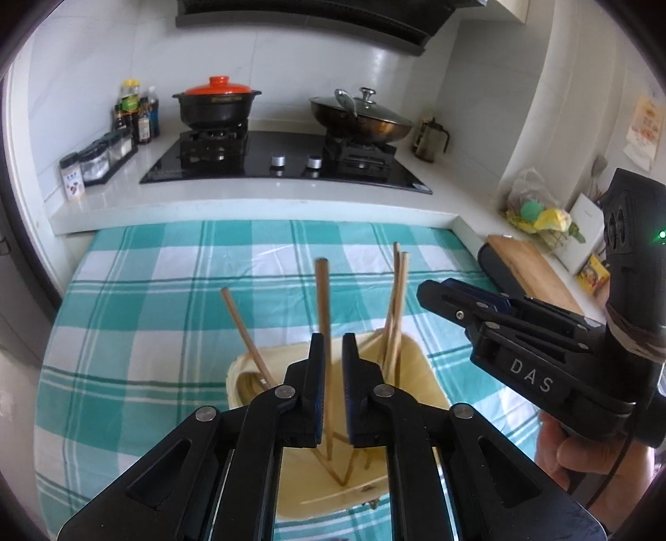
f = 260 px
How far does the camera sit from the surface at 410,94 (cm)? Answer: That's 85.1 cm.
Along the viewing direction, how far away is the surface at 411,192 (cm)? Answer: I'd say 63.5 cm.
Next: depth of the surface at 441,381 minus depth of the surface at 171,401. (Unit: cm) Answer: The gap is 9.3 cm.
